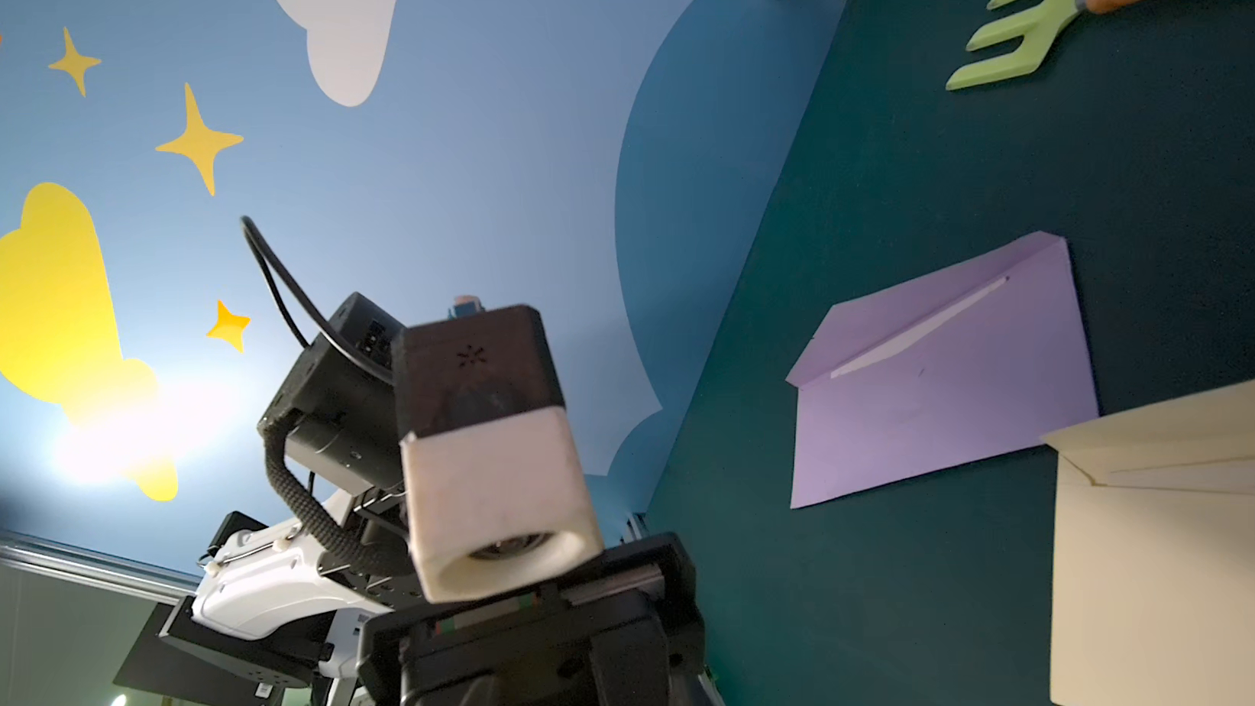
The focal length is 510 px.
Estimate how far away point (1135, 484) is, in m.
0.225
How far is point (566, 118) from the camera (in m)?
0.626
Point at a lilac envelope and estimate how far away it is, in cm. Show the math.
Location: (939, 370)
Edges: (798, 401), (1081, 326)
Size in the image = √((1081 − 798)² + (401 − 326)²) = 293 px
True size ≈ 20.6 cm
Depth = focal length × true size ÷ size in the image = 510 × 20.6 ÷ 293 = 35.9 cm
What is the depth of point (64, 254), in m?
0.615
